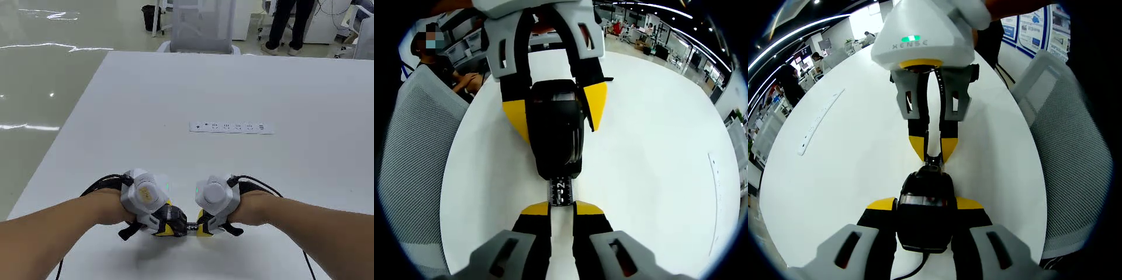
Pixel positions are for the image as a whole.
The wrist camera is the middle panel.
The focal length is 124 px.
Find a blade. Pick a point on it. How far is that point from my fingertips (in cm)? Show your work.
Where the fingertips would meet: pixel (566, 200), depth ~ 12.5 cm
Blade: pixel (561, 191), depth ~ 11.6 cm
Forward = object depth - fingertip depth = 11.6 - 12.5 = -0.9 cm
Right of the fingertips ~ -0.6 cm
Down from the fingertips ~ -1.5 cm
Total distance = sqrt(forward**2 + right**2 + down**2) = sqrt((-0.9)**2 + (-0.6)**2 + (-1.5)**2) = 1.8 cm
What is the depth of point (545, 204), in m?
0.096
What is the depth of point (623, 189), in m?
0.127
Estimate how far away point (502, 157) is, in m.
0.152
